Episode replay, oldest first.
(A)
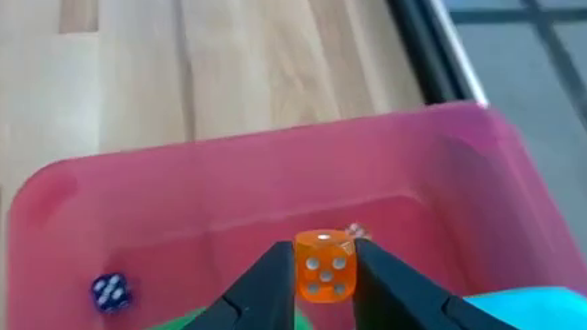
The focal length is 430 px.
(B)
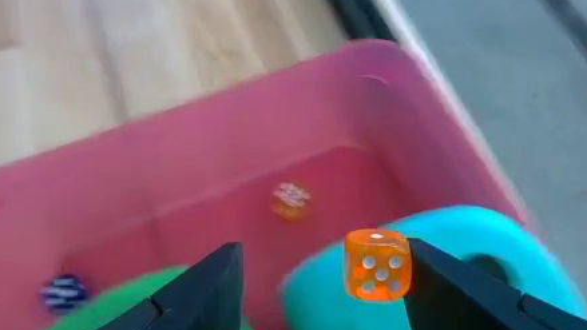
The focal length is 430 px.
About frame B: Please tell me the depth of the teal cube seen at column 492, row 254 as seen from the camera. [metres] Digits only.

0.125

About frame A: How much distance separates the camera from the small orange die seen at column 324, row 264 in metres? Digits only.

0.098

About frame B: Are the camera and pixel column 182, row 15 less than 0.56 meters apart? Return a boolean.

true

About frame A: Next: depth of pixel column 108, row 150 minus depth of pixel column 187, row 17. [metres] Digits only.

-0.053

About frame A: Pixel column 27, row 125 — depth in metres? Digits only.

0.223

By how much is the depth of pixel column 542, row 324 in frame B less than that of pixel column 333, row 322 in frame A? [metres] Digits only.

0.130

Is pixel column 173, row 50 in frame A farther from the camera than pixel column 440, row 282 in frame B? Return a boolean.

true

